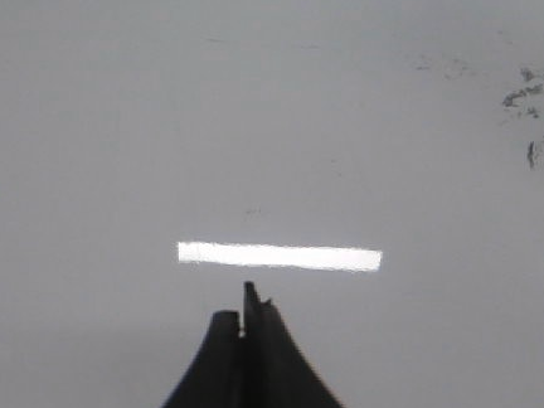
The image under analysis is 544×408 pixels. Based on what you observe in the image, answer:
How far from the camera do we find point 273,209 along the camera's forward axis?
0.344 m

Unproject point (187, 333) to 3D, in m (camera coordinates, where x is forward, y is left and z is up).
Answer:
(0.331, 0.045, -0.069)

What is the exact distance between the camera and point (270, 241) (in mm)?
341

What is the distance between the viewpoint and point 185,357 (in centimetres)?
32.9

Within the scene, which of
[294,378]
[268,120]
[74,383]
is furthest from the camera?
[268,120]

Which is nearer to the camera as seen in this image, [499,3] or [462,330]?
[462,330]

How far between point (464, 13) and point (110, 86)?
8.34 inches

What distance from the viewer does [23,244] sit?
13.06 inches

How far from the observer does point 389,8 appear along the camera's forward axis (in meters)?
0.370

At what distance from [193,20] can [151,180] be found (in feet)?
0.324

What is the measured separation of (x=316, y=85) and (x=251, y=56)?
1.64 inches

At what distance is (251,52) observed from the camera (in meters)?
0.359

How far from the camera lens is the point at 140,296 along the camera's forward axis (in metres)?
0.332

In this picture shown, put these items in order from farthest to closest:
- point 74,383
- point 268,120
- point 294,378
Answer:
point 268,120
point 74,383
point 294,378

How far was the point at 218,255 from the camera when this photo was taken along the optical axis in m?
0.338

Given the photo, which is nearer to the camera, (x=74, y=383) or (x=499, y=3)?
(x=74, y=383)

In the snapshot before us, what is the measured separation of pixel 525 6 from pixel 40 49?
286 mm

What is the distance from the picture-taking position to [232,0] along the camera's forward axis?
1.195 ft

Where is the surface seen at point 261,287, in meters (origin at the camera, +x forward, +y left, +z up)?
(0.337, 0.006, -0.045)

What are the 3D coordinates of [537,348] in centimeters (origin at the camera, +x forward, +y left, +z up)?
(34.2, -14.0, -7.6)

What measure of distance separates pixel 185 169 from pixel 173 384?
0.379ft

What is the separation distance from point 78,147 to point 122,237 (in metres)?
0.057

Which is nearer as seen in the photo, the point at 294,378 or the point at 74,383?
the point at 294,378
